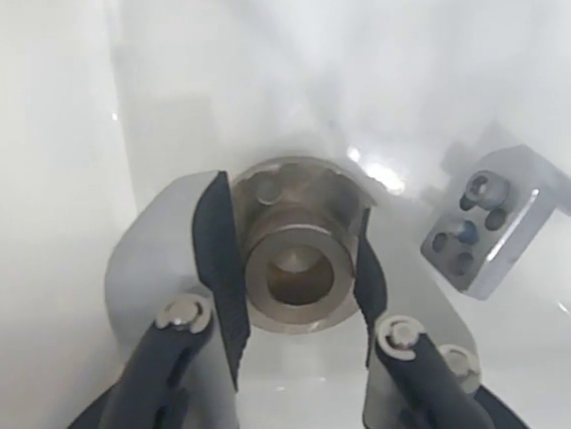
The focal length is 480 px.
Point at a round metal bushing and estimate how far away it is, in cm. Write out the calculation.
Location: (297, 210)
Edge pixels: (301, 157), (301, 332)
Size in pixels = 332 - 157 = 175 px
Physical size ≈ 5.1 cm
Distance = focal length · physical size / size in pixels = 480 · 5.1 / 175 = 14.0 cm
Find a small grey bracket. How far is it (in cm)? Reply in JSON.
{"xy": [510, 192], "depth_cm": 13.5}
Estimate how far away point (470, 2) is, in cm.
13.4
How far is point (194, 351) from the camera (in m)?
0.090
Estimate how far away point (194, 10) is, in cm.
13.2
